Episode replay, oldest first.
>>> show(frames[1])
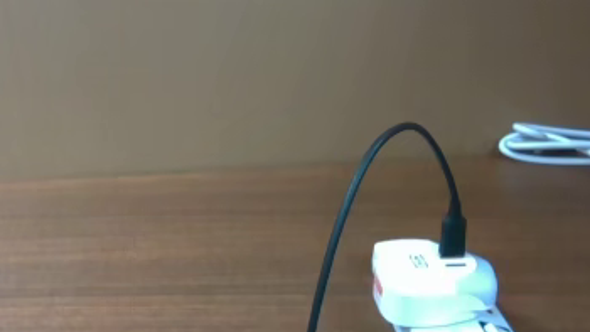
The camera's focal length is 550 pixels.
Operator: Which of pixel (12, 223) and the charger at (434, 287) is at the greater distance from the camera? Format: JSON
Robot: {"answer": "pixel (12, 223)"}
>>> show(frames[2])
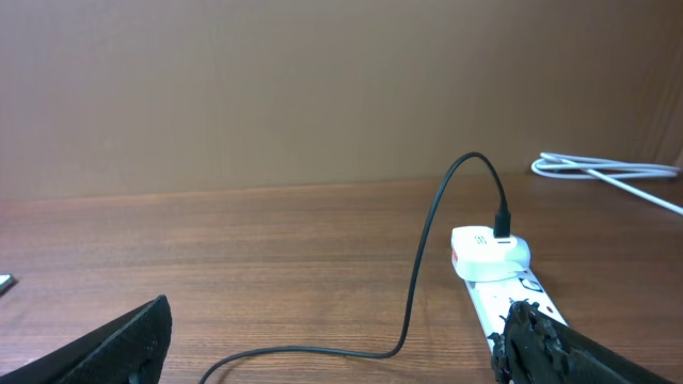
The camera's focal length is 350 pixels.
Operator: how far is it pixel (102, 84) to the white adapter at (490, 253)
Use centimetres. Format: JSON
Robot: {"answer_cm": 64.4}
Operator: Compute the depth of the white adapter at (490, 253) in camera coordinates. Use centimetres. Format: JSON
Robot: {"answer_cm": 32.7}
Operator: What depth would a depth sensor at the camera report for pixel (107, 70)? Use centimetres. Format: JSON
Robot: {"answer_cm": 57.0}
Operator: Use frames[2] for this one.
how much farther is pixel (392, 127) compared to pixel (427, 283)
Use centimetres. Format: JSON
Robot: {"answer_cm": 22.1}
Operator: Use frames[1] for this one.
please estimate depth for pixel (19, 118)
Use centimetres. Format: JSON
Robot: {"answer_cm": 57.7}
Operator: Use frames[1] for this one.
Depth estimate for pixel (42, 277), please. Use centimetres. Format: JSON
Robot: {"answer_cm": 42.8}
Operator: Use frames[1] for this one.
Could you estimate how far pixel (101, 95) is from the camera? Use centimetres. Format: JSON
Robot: {"answer_cm": 58.0}
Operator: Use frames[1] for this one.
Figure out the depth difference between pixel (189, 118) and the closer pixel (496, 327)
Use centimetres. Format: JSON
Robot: {"answer_cm": 25.7}
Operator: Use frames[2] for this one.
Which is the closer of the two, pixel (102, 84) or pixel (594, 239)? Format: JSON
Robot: {"answer": "pixel (594, 239)"}
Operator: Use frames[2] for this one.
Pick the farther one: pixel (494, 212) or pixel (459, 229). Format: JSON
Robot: {"answer": "pixel (494, 212)"}
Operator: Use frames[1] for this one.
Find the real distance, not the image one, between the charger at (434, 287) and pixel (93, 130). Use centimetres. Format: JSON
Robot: {"answer_cm": 41.4}
